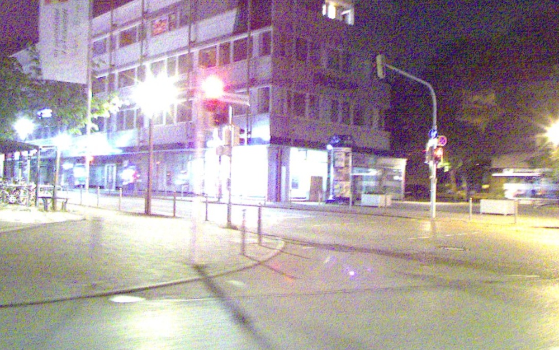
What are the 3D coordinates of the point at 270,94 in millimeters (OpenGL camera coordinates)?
(-621, 4937, -35436)

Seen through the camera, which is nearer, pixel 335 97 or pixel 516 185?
pixel 335 97

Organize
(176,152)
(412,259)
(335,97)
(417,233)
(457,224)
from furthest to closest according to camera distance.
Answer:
(176,152)
(335,97)
(457,224)
(417,233)
(412,259)

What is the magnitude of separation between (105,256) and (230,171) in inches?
1267

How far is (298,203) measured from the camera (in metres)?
30.2

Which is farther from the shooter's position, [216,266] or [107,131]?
[107,131]

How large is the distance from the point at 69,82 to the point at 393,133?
54913 mm

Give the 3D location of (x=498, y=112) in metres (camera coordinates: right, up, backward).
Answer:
(16.31, 4.51, -42.37)

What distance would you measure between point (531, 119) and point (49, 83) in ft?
110

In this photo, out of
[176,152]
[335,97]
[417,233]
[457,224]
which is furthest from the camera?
[176,152]

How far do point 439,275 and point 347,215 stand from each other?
13.3 meters

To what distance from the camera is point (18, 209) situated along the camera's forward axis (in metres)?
17.9

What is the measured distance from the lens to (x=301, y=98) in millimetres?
42747

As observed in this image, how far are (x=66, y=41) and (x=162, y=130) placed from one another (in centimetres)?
2624

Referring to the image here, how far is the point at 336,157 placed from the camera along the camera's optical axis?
112 ft

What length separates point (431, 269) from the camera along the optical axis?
981cm

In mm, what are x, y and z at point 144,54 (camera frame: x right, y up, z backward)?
(-11091, 9464, -44447)

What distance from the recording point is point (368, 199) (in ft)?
106

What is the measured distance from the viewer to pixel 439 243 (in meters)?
14.3

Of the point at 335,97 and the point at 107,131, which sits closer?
the point at 335,97

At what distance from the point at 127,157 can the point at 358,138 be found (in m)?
21.2

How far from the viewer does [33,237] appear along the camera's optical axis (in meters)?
11.5

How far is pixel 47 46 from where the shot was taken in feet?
52.8
